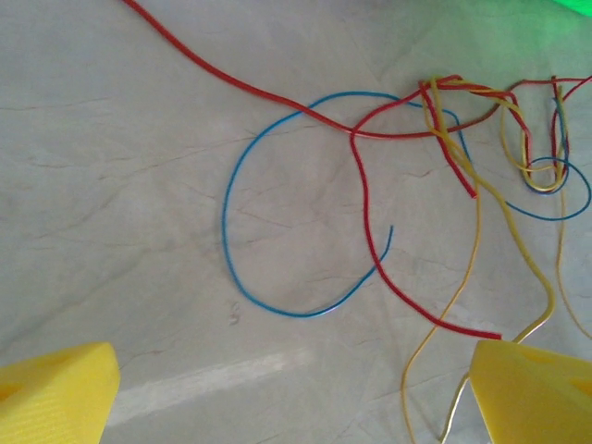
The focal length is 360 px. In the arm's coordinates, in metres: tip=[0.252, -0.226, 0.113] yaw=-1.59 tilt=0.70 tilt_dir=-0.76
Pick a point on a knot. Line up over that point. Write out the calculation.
Knot: at (435, 86)
Where the gripper would land: (195, 304)
Gap right in the picture ≈ 0.148 m
Gap up in the picture ≈ 0.128 m
Picture right, in the arm's axes = (cos(yaw), sin(yaw)) = (cos(-1.59), sin(-1.59)) = (-0.019, -1.000)
Picture up, in the arm's axes = (-sin(yaw), cos(yaw)) = (1.000, -0.019)
Move = gap right × picture right + gap up × picture up = 0.148 × (-0.019, -1.000) + 0.128 × (1.000, -0.019) = (0.125, -0.150) m
Goal = tip + move = (0.252, -0.226) + (0.125, -0.150) = (0.377, -0.376) m
Distance to move = √(0.125² + (-0.150)²) = 0.195 m
Lined up to begin with (within 0.02 m)? 0.195 ≥ 0.02, so no
